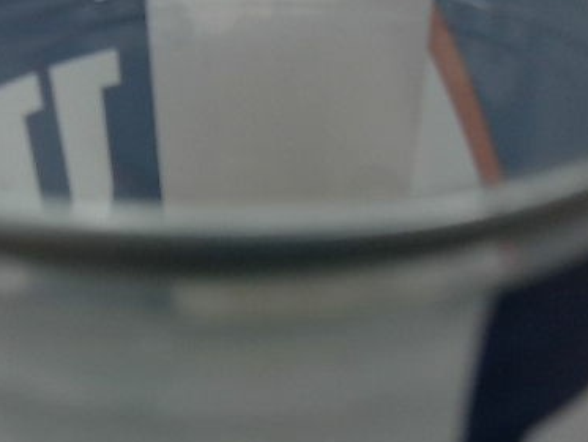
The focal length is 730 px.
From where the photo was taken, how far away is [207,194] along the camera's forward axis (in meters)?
0.174

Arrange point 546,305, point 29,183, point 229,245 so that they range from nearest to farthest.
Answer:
point 229,245, point 546,305, point 29,183

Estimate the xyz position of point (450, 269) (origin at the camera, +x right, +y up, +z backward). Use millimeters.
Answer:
(17, -5, -84)

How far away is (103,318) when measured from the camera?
10.1 cm

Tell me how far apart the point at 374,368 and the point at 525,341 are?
24mm

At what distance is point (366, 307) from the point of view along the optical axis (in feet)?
0.258

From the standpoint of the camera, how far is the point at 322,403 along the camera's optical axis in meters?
0.104

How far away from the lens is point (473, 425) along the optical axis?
97mm

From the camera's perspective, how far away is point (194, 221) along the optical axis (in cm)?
7.3

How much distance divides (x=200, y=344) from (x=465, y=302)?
3.7 cm

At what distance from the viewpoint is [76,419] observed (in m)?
0.106

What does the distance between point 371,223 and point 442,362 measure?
0.063ft

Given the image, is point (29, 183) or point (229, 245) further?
point (29, 183)

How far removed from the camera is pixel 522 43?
0.155 m

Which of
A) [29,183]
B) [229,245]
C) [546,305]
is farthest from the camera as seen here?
[29,183]

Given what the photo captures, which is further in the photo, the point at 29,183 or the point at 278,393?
the point at 29,183

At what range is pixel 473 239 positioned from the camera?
0.085 metres

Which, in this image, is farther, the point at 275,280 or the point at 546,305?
the point at 546,305

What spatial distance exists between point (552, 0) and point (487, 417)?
0.313ft

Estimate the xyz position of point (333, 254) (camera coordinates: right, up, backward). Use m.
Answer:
(0.004, -0.003, -0.076)

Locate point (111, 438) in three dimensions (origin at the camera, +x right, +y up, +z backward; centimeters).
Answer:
(-2.7, -3.2, -10.6)

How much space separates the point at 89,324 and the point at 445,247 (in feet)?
0.164
